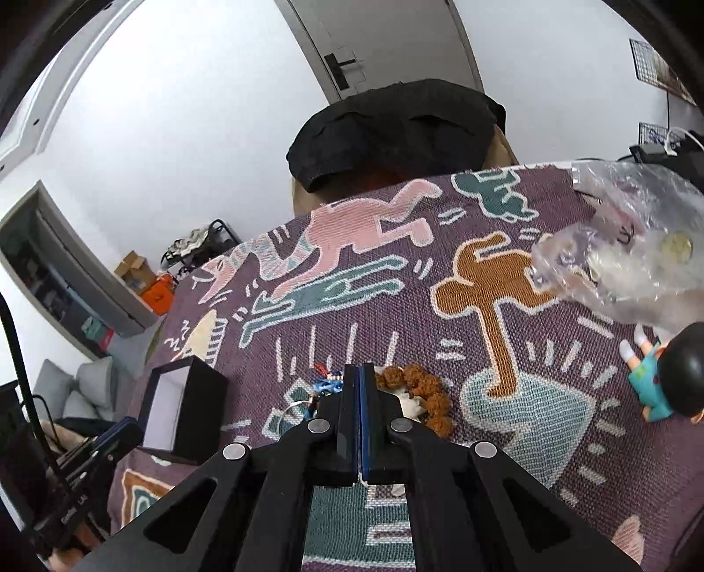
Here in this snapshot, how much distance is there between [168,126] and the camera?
3.764 feet

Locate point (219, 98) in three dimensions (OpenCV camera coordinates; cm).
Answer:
(-79.9, -119.2, 109.3)

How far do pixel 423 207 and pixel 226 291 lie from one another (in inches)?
13.82

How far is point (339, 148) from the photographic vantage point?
1.648 feet

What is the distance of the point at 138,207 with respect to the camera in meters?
1.532

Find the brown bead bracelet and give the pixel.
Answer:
(423,392)

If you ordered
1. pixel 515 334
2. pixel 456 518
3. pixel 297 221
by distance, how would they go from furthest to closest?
1. pixel 297 221
2. pixel 515 334
3. pixel 456 518

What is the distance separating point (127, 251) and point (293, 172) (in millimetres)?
2380

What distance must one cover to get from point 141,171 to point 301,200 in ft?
5.786

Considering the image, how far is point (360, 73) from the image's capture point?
106.3cm

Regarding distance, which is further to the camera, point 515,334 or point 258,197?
point 258,197

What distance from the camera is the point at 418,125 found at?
44.9 centimetres

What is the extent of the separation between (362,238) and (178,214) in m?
1.927

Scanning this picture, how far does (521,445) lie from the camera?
14.8cm

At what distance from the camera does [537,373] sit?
0.574 ft

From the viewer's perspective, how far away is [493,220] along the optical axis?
30.0 cm

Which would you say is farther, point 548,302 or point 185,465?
point 185,465

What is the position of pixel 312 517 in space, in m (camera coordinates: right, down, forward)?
(-0.036, 0.173, 0.166)
